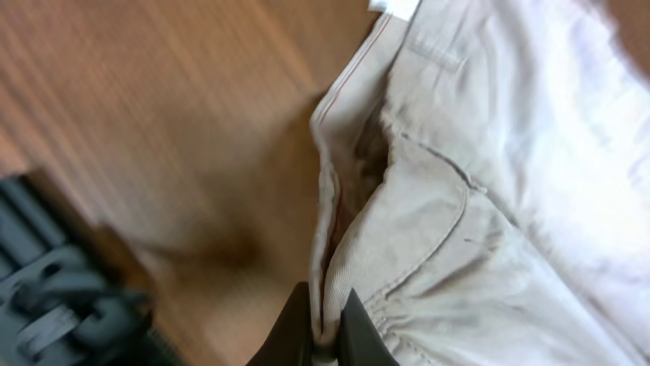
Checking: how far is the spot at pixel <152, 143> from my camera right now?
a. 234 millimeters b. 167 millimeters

a. 234 millimeters

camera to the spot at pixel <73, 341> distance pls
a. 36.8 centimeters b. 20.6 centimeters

b. 20.6 centimeters

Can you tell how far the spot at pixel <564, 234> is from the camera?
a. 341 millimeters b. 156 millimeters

a. 341 millimeters

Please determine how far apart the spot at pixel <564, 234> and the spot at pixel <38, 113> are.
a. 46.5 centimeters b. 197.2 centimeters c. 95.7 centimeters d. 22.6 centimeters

a. 46.5 centimeters

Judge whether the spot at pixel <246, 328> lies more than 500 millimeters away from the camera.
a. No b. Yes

a. No

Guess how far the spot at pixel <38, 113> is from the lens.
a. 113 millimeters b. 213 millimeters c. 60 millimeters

b. 213 millimeters

